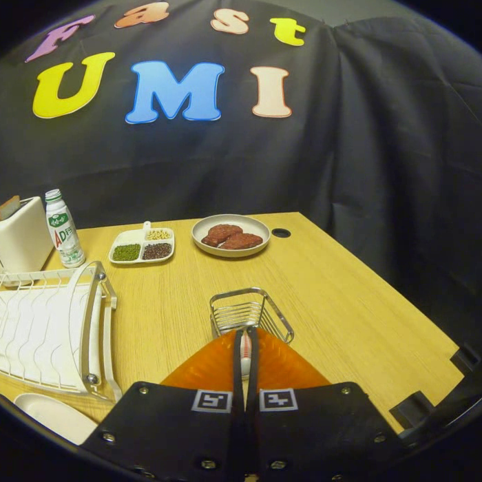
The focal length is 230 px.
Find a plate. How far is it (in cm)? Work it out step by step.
Position in the image: (254, 228)
Opposite edges: (192, 235), (270, 235)
Span in the image = 270 - 192 = 78 px
Real span ≈ 20.8 cm
Depth = focal length · real span / span in the image = 230 · 20.8 / 78 = 61.3 cm
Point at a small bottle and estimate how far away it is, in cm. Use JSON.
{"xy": [61, 226], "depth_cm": 34.2}
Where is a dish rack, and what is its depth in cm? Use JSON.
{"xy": [248, 310], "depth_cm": 36.1}
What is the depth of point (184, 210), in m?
0.852
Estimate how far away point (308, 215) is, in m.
1.031
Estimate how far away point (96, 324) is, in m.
0.264
